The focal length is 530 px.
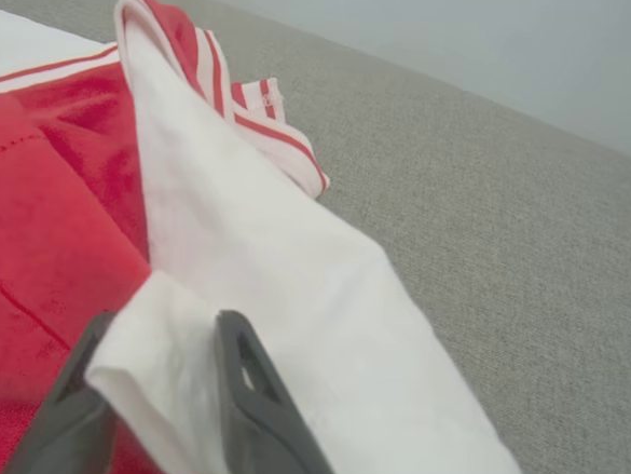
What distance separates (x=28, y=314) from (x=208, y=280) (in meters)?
0.043

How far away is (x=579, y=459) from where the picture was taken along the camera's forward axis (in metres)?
0.198

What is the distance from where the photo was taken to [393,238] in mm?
240

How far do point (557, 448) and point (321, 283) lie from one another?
128 millimetres

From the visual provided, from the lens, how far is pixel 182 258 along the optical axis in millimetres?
119

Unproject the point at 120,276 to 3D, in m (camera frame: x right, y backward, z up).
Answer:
(-0.044, -0.114, -0.009)

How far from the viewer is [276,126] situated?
216 mm

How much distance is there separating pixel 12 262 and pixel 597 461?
0.650 feet

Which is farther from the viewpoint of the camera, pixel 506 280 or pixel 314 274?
pixel 506 280

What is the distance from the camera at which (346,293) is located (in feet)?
0.384

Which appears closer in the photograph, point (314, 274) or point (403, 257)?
point (314, 274)

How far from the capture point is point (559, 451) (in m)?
0.196

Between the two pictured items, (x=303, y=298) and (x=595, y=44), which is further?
(x=595, y=44)

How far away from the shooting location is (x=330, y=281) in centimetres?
11.8

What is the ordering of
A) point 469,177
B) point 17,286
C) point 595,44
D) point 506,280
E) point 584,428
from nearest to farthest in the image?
point 17,286 < point 584,428 < point 506,280 < point 469,177 < point 595,44

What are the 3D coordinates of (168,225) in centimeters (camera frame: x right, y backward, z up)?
(-3.4, -12.1, 0.3)

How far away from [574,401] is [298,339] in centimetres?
14.7

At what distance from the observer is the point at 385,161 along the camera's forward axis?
280 mm

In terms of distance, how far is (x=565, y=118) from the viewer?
553 millimetres

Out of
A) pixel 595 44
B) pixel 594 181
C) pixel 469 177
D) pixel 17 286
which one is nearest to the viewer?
pixel 17 286

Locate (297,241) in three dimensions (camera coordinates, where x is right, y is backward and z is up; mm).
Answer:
(-4, -121, -1)

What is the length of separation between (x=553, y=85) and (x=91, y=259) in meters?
0.512

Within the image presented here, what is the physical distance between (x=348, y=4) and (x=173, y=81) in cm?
43.5
